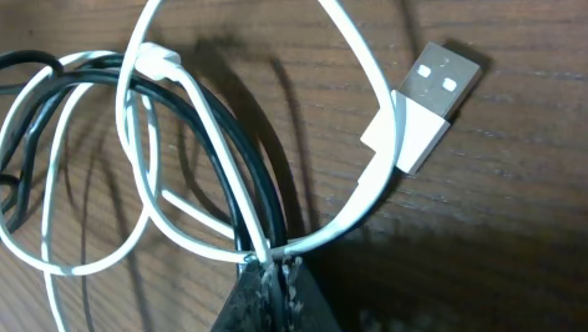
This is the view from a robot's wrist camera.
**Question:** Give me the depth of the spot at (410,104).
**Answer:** 0.087 meters

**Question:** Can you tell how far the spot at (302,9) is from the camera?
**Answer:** 0.113 meters

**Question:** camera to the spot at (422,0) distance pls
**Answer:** 0.094 meters

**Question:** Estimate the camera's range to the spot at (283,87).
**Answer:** 0.113 meters

